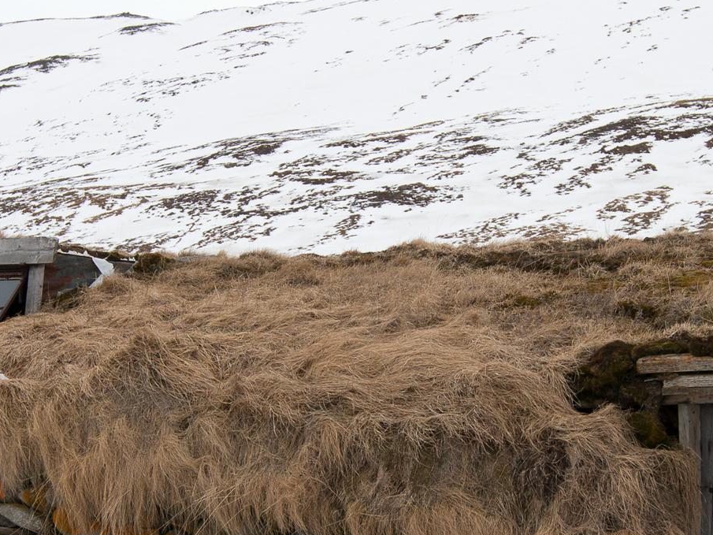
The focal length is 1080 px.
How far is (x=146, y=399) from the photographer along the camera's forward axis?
619cm

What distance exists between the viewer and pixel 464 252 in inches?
386

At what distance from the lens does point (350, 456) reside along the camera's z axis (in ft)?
18.1

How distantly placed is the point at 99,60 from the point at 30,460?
1512 inches

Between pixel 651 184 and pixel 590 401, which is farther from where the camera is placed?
pixel 651 184

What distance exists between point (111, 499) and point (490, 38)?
28046 millimetres

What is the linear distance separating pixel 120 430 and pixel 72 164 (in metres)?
20.6

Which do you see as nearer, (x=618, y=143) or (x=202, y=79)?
(x=618, y=143)

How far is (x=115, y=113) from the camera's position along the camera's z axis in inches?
1261

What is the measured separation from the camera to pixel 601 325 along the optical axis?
6.30m

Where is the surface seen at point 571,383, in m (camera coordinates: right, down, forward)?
(1.12, 0.61, 5.59)

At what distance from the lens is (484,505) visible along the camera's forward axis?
5.20 meters

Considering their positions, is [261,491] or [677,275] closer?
[261,491]

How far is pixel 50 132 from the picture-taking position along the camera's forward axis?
31.0 meters

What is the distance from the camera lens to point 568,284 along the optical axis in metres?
7.65

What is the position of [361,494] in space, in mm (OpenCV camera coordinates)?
(23, 1161, 5417)

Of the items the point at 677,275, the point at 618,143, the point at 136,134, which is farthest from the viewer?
the point at 136,134

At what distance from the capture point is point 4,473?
248 inches

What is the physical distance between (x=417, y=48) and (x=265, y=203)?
17.7 metres

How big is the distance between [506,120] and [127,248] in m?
10.3

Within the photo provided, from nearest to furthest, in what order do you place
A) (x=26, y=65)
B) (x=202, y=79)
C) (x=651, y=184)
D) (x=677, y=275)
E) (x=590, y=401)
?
(x=590, y=401)
(x=677, y=275)
(x=651, y=184)
(x=202, y=79)
(x=26, y=65)

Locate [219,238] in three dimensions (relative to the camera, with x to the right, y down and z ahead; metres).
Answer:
(-1.88, -0.38, 14.84)

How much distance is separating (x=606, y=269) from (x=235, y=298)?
292cm
